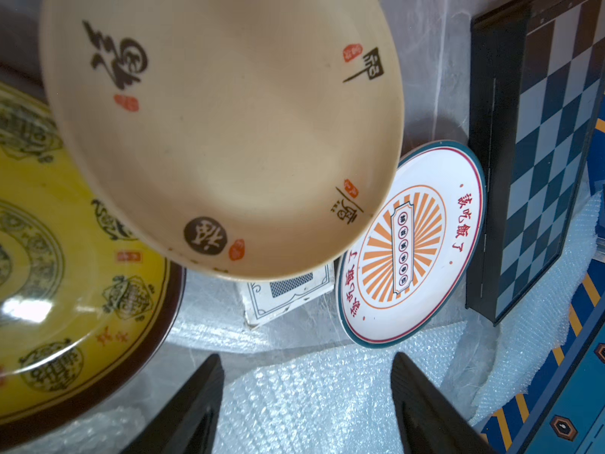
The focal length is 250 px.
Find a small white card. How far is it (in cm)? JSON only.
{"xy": [270, 300], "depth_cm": 15.2}
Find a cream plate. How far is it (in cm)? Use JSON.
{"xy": [227, 109], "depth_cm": 12.1}
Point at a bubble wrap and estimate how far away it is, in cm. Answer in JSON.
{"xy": [313, 404], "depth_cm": 24.3}
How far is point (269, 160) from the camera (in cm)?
13.3
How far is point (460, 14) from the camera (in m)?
0.18
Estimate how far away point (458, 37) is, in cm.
18.5
